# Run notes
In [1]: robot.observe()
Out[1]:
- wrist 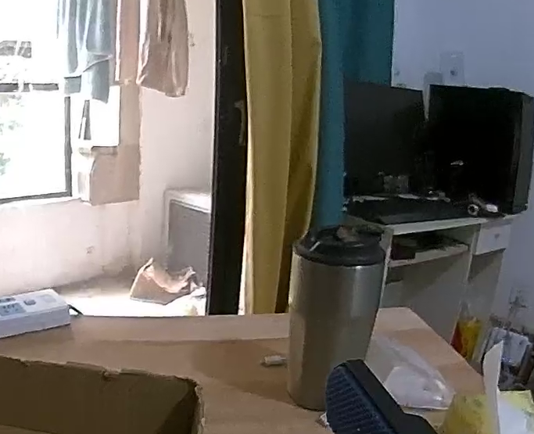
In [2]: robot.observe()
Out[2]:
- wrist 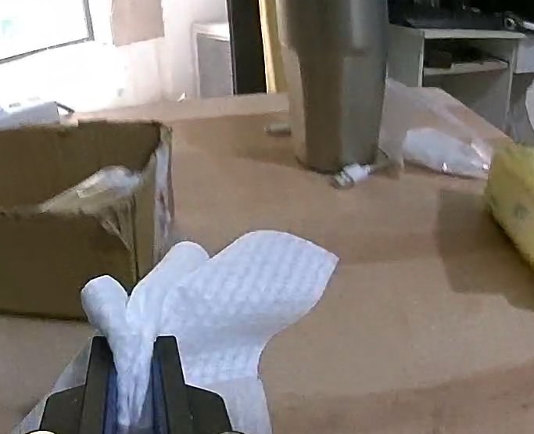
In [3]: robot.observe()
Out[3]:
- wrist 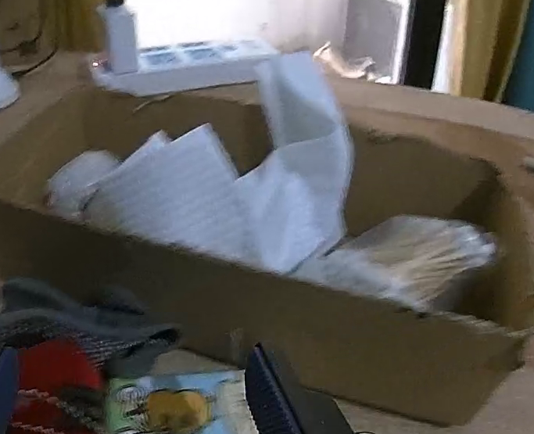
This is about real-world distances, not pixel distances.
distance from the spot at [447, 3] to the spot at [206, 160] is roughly 4 feet
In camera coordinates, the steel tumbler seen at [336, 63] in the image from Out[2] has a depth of 1 foot.
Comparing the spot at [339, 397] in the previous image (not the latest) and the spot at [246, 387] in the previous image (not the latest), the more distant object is the spot at [339, 397] in the previous image (not the latest).
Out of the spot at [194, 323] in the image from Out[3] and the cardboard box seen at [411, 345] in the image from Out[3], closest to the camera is the cardboard box seen at [411, 345] in the image from Out[3].
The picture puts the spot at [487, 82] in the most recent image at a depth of 3 feet.
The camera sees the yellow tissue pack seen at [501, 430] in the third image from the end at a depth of 1 foot.
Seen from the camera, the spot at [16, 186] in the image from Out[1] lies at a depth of 7 feet.
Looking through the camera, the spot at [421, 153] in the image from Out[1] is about 6 feet away.
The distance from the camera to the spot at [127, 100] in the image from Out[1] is 8 feet.
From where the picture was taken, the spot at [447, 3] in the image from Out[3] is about 4 feet away.
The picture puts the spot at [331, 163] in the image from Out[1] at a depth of 4 feet.
